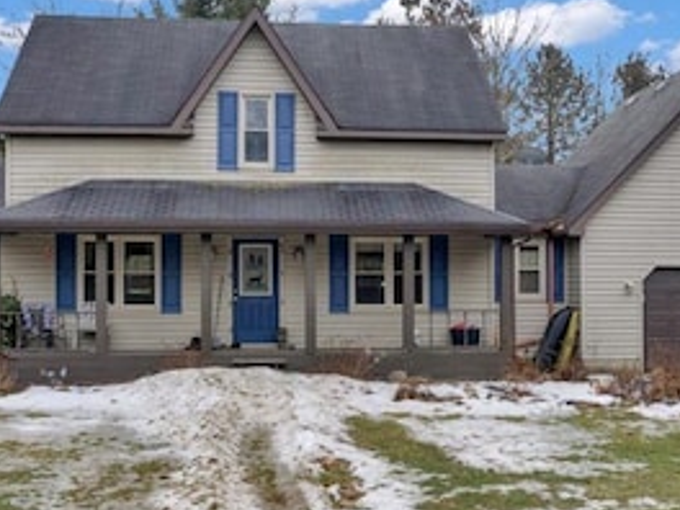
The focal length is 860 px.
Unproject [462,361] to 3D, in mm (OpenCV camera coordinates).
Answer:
(2296, 1999, 15950)

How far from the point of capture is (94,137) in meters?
17.6

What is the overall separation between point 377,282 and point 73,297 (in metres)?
6.01

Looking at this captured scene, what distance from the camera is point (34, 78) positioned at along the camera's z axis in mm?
18184

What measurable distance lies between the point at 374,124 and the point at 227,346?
5405mm

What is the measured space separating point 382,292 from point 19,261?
721 cm

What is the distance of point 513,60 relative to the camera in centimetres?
3475

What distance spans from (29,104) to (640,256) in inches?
499

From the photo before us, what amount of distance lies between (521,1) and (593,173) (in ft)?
57.5

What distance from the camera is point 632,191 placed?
1756cm

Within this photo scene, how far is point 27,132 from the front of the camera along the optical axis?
17219 millimetres

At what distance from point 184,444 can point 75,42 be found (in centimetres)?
1194

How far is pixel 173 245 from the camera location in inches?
679

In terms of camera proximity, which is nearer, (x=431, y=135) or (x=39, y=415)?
(x=39, y=415)

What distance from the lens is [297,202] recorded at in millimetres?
16642

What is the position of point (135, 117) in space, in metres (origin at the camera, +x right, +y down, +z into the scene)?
(-4.05, -2.73, 17.59)

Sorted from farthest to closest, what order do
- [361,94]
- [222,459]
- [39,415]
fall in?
1. [361,94]
2. [39,415]
3. [222,459]

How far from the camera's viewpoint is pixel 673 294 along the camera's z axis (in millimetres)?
17662

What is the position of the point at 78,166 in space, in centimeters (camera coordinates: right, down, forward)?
(-518, -175, 1761)

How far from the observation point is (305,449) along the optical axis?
981 cm

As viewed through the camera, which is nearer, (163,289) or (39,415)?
(39,415)

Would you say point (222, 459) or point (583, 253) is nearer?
point (222, 459)

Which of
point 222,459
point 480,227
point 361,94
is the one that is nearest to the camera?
point 222,459
